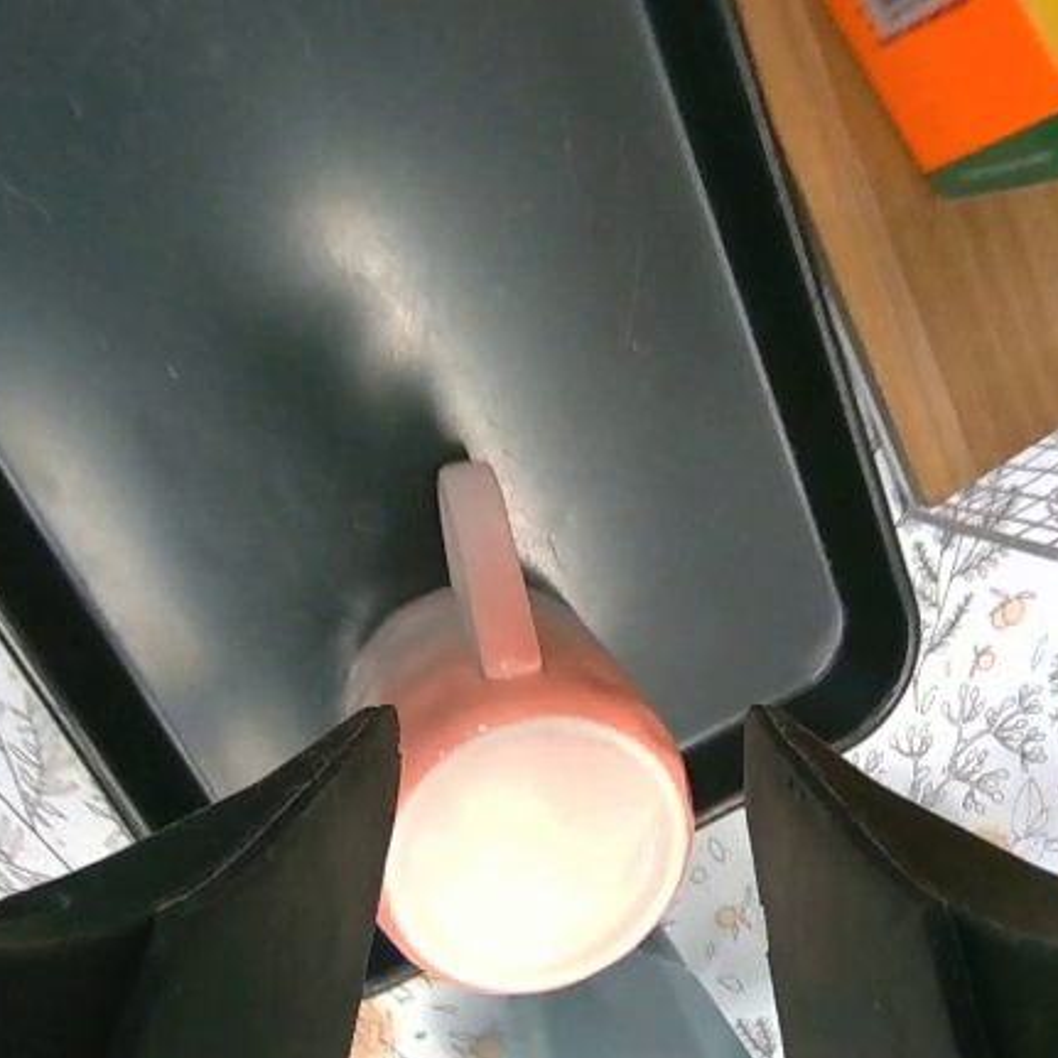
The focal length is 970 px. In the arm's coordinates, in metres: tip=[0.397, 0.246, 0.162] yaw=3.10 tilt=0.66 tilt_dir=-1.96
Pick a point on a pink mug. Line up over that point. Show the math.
Pink mug: at (541, 838)
Spot straight below the gripper: (482, 589)
Gap right in the picture ~ 0.008 m
Gap up in the picture ~ -0.054 m
Picture right, in the arm's axes = (cos(yaw), sin(yaw)) = (cos(3.10), sin(3.10)) = (-0.999, 0.042)
Picture up, in the arm's axes = (-sin(yaw), cos(yaw)) = (-0.042, -0.999)
Move = gap right * picture right + gap up * picture up = 0.008 * (-0.999, 0.042) + (-0.054) * (-0.042, -0.999) = (-0.006, 0.054) m
Target = tip + move = (0.397, 0.246) + (-0.006, 0.054) = (0.391, 0.300) m
Distance to move = sqrt((-0.006)**2 + 0.054**2) = 0.054 m
Lined up before moving (within 0.02 m)? 0.054 >= 0.02, so no
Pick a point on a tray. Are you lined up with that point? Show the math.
Tray: at (170, 281)
Spot straight below the gripper: (482, 589)
Gap right in the picture ~ -0.071 m
Gap up in the picture ~ 0.073 m
Picture right, in the arm's axes = (cos(yaw), sin(yaw)) = (cos(3.10), sin(3.10)) = (-0.999, 0.042)
Picture up, in the arm's axes = (-sin(yaw), cos(yaw)) = (-0.042, -0.999)
Move = gap right * picture right + gap up * picture up = -0.071 * (-0.999, 0.042) + 0.073 * (-0.042, -0.999) = (0.068, -0.076) m
Target = tip + move = (0.397, 0.246) + (0.068, -0.076) = (0.465, 0.170) m
Distance to move = sqrt(0.068**2 + (-0.076)**2) = 0.102 m
Lined up (within 0.02 m)? 0.102 >= 0.02, so no
